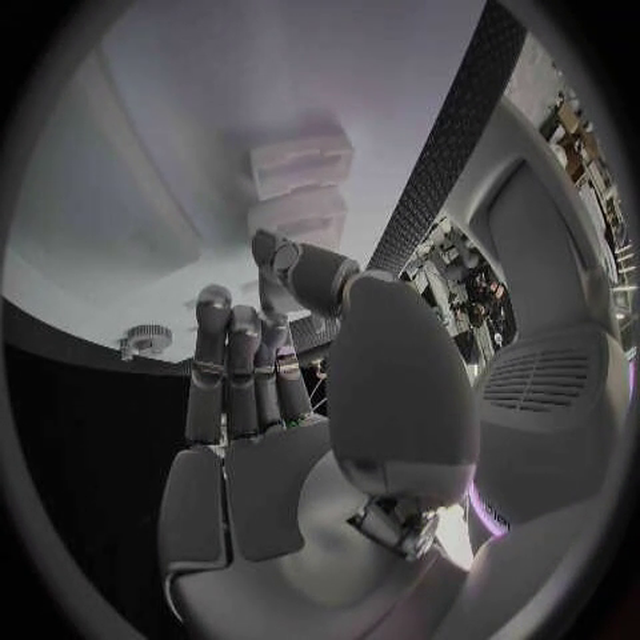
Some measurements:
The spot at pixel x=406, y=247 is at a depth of 9.5 inches.
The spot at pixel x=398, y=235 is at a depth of 8.0 inches.
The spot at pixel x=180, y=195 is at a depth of 2.9 inches.
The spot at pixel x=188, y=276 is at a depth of 5.1 inches.
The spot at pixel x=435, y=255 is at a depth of 82.7 inches.
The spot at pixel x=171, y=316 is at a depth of 6.5 inches.
